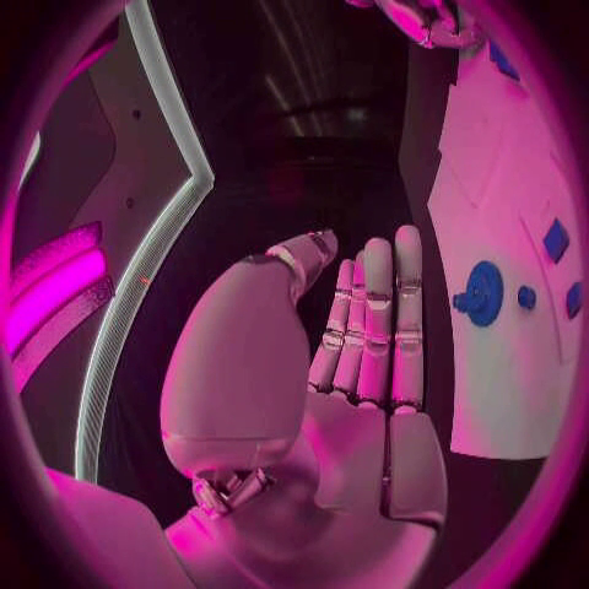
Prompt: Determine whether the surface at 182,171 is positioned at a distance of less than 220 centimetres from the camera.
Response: yes

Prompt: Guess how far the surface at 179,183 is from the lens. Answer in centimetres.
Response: 121.3 centimetres

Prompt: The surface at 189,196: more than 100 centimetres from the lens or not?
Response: yes

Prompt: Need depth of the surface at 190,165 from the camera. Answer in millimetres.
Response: 1244 millimetres

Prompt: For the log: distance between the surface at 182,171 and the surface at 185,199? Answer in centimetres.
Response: 24.5 centimetres

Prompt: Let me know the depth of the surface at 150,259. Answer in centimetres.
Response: 104.1 centimetres

